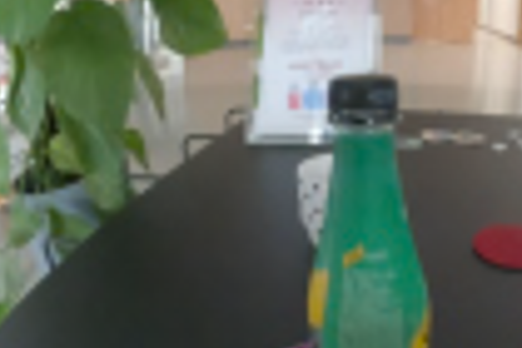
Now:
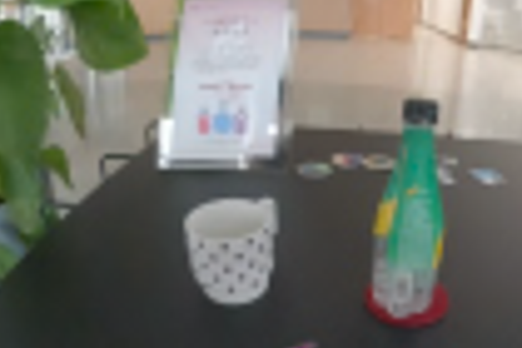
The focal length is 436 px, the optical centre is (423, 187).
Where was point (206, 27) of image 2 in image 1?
[294, 9]
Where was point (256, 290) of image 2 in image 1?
hidden
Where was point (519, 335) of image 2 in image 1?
out of view
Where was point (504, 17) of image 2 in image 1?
out of view
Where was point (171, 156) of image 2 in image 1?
[260, 132]
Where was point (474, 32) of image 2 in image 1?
out of view
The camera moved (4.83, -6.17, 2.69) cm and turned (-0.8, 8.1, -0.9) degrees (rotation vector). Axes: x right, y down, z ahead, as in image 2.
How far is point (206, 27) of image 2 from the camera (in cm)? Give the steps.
Match in image 1: (294, 9)
Lens distortion: too large to triangulate
Depth ≈ 68.7 cm
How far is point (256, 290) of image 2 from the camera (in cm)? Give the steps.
Match in image 1: hidden, so can't triangulate
Depth ≈ 41.7 cm
